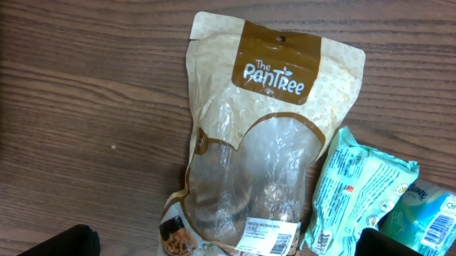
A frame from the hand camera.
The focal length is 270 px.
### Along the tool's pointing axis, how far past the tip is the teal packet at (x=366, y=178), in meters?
approximately 0.120 meters

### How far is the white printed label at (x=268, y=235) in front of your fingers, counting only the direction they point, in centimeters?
approximately 10.2 centimeters

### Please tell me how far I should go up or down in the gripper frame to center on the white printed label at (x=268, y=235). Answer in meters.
down by 0.097 meters

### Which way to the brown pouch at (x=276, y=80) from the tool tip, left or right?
right

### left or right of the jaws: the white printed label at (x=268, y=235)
right

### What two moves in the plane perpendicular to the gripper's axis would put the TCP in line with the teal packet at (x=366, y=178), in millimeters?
right by 122 millimeters / down by 51 millimeters

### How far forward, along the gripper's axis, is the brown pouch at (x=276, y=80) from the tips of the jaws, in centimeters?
approximately 14.7 centimeters

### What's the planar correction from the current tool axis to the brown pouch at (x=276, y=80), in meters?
right by 0.043 meters / up by 0.026 meters

